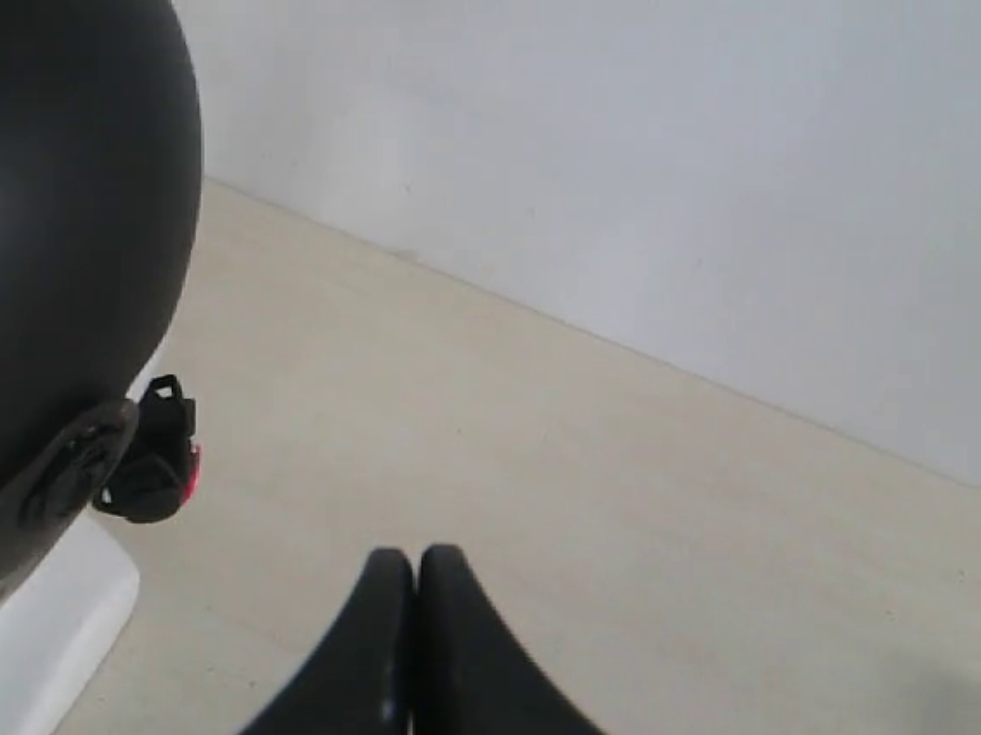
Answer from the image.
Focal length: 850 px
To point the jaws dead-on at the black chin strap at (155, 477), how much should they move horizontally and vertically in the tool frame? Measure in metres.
0.093 m left and 0.068 m down

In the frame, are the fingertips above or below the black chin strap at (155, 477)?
below

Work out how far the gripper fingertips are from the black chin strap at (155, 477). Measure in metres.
0.208 m

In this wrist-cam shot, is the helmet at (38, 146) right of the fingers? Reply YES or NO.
NO

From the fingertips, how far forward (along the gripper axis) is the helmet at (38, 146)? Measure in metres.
0.090 m

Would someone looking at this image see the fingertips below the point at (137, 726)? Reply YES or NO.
NO

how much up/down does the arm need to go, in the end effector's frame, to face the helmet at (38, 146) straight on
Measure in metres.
0.054 m up

